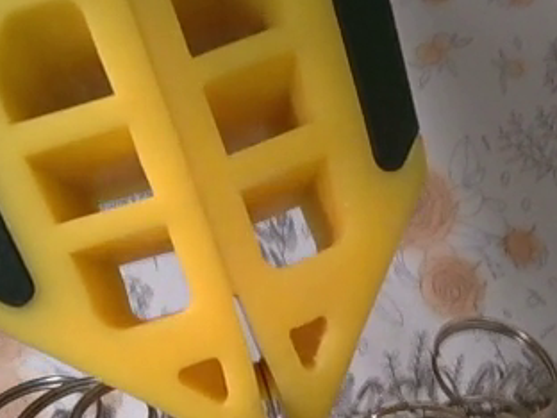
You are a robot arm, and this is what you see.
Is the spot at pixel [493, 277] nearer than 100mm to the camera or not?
nope
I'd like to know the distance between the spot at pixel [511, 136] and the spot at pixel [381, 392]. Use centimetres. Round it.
roughly 14cm
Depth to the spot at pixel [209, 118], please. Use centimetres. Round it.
roughly 7cm
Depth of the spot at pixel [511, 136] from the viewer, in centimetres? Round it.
roughly 33cm
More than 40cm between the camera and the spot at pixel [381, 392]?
nope
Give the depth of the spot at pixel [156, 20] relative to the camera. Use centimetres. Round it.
roughly 7cm
